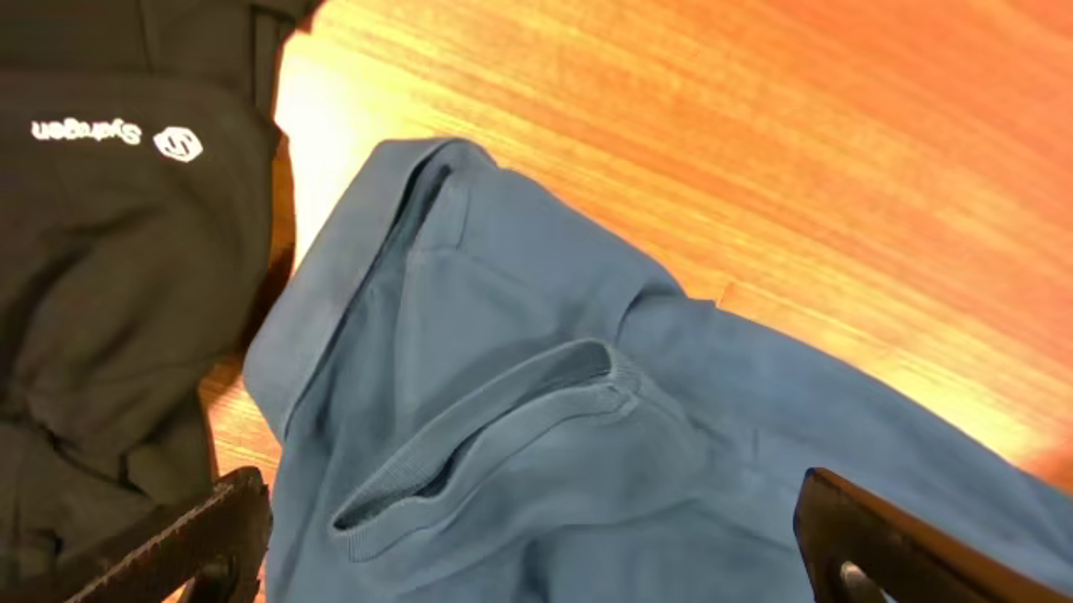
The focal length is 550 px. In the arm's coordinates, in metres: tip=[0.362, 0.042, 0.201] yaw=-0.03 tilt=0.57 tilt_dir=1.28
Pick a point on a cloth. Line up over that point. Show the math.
Cloth: pixel (487, 337)
Where the gripper would land: (471, 400)
Offset right in the picture ≈ 0.008 m
Offset up in the picture ≈ 0.034 m
Picture right, in the arm's axes = (cos(yaw), sin(yaw)) = (cos(-0.03), sin(-0.03)) = (1.000, -0.030)
Picture up, in the arm's axes = (-sin(yaw), cos(yaw)) = (0.030, 1.000)
Move = offset right × picture right + offset up × picture up = 0.008 × (1.000, -0.030) + 0.034 × (0.030, 1.000) = (0.009, 0.034) m
Target = tip + move = (0.362, 0.042) + (0.009, 0.034) = (0.371, 0.076) m
Length of the move = √(0.009² + 0.034²) = 0.035 m
Lined up to begin with (within 0.02 m)? 0.035 ≥ 0.02, so no
